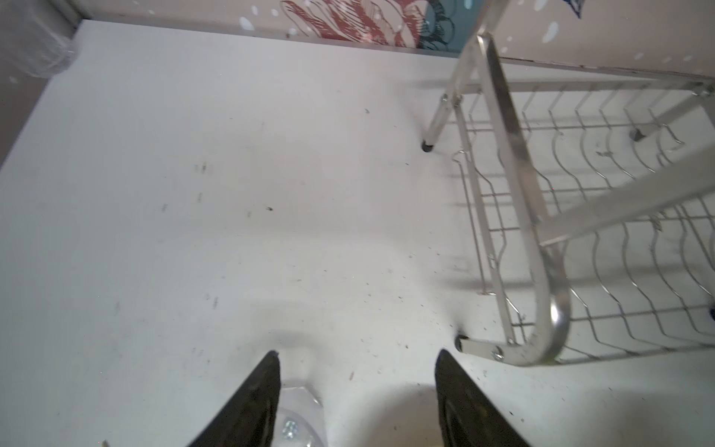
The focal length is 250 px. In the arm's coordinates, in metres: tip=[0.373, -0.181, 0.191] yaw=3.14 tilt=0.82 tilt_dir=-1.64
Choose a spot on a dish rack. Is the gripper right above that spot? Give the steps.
Dish rack: pixel (587, 170)
Where the gripper would land: (340, 333)
Error right in the image ~ 0.332 m
Error up in the image ~ 0.187 m
Image right, in the arm's axes = (cos(yaw), sin(yaw)) = (cos(3.14), sin(3.14)) = (-1.000, 0.002)
Image up, in the arm's axes = (-sin(yaw), cos(yaw)) = (-0.002, -1.000)
Move = error right * image right + error up * image up = 0.332 * (-1.000, 0.002) + 0.187 * (-0.002, -1.000) = (-0.332, -0.186) m
Goal = tip + move = (0.373, -0.181) + (-0.332, -0.186) = (0.041, -0.367) m
Length of the move = sqrt((-0.332)**2 + (-0.186)**2) = 0.381 m
Lined up (within 0.02 m)? 0.381 >= 0.02, so no
